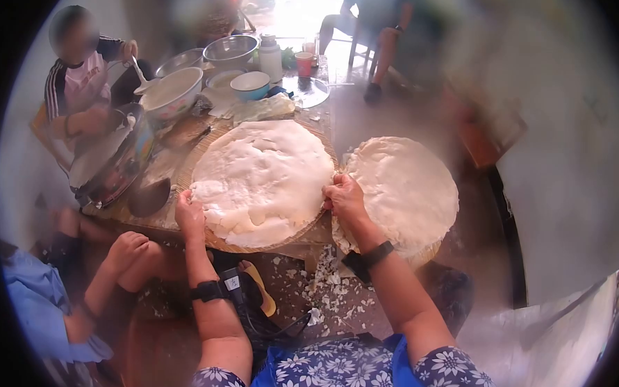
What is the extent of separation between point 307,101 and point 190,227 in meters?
0.543

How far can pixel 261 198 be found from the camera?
1.506 ft

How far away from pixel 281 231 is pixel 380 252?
7.92 inches

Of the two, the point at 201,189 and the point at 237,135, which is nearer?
the point at 201,189

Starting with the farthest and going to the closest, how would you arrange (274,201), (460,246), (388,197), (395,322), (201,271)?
(460,246) → (388,197) → (274,201) → (201,271) → (395,322)

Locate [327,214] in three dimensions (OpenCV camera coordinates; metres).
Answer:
(0.040, 0.046, 0.472)

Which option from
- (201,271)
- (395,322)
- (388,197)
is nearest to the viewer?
(395,322)

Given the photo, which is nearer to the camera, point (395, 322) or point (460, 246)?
point (395, 322)

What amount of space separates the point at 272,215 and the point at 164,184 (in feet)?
1.037

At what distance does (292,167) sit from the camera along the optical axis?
49.1 cm

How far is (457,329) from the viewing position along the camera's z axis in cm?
33.6

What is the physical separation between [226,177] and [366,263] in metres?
0.373

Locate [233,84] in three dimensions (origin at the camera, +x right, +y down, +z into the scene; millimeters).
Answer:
(-264, -375, 629)

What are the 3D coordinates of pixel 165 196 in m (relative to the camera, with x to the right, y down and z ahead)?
(-0.378, 0.007, 0.466)

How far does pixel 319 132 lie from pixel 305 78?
0.345m

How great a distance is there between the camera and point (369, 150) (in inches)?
23.93

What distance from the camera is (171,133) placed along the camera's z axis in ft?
1.931

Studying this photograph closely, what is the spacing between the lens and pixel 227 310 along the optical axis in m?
0.320

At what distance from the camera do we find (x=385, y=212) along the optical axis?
0.523 metres

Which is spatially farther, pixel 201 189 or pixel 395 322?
pixel 201 189

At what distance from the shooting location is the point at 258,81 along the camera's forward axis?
2.096 ft

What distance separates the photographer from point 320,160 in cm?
50.3

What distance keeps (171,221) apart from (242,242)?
217mm
